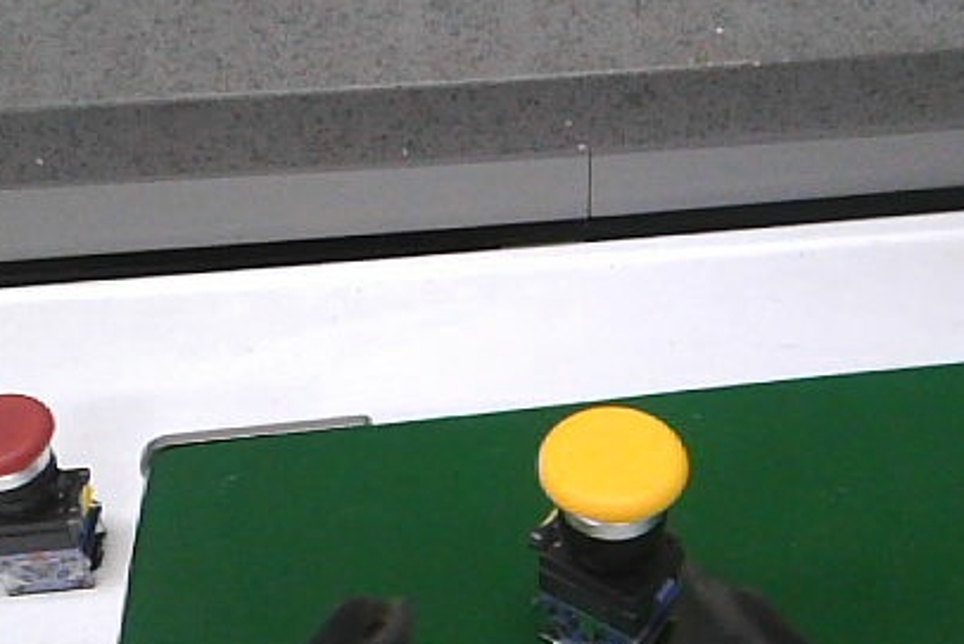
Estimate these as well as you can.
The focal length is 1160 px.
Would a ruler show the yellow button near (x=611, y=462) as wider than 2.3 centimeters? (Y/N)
Y
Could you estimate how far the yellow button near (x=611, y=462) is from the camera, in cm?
29.4 centimeters
